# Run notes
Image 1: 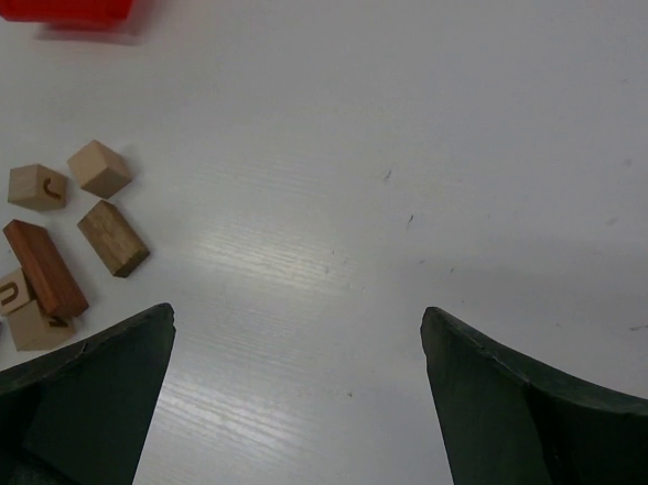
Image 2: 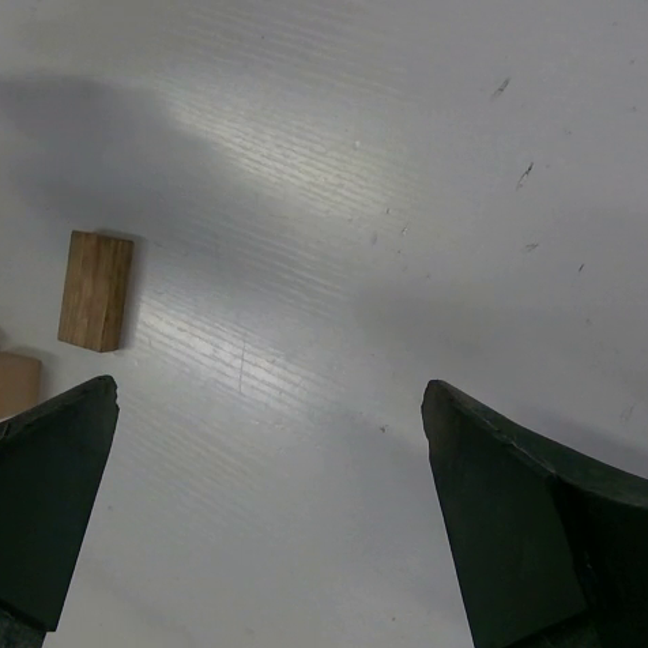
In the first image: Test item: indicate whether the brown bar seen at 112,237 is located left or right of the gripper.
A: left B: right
A: left
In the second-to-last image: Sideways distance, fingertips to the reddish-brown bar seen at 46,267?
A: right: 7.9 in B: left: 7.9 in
B: left: 7.9 in
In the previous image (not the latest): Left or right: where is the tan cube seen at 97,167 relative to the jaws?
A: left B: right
A: left
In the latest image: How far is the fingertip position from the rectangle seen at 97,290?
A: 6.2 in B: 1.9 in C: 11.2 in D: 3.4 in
A: 6.2 in
